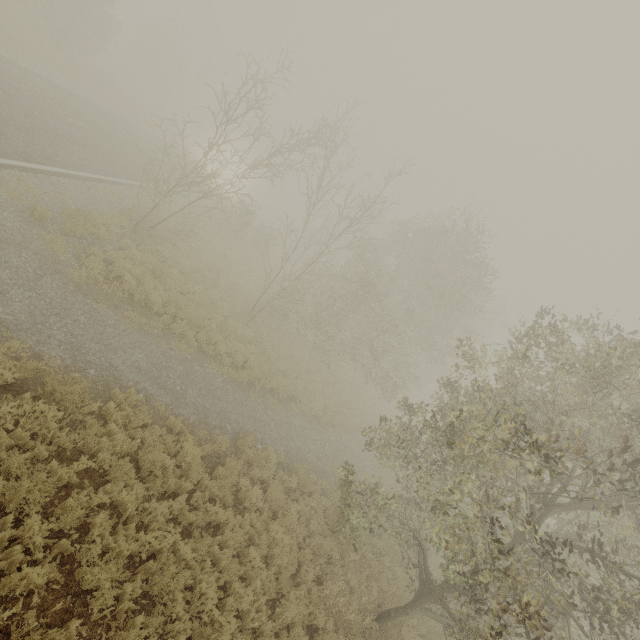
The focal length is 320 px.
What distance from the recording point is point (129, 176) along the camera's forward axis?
17422 mm

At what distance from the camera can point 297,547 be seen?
970cm

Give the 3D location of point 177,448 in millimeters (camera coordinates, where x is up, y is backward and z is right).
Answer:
(-3300, -8219, -3660)

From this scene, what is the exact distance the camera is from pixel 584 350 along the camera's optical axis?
7613 mm

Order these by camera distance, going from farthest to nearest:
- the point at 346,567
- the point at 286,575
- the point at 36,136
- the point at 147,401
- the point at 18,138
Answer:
the point at 36,136 > the point at 18,138 > the point at 346,567 > the point at 147,401 > the point at 286,575

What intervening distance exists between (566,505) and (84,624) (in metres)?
10.5

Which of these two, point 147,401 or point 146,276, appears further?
point 146,276

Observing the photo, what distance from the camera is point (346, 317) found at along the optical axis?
68.5 feet

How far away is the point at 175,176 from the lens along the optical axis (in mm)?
24688

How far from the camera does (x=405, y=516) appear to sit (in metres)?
11.0

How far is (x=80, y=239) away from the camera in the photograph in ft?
35.5

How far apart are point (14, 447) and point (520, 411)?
29.6 ft

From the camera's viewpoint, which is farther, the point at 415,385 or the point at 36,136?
the point at 415,385

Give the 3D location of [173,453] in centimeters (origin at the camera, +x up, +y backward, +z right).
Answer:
(-345, -827, -379)

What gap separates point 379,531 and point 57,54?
109ft

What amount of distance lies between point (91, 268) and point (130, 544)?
332 inches

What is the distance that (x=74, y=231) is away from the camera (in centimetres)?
1040

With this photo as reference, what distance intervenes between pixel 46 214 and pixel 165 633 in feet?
36.9

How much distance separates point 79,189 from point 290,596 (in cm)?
1578

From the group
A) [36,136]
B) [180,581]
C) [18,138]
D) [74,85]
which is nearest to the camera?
[180,581]

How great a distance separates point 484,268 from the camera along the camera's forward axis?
20.2m

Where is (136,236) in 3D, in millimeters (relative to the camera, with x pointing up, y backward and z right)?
(3608, -13828, -7930)

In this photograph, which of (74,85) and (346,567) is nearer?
(346,567)
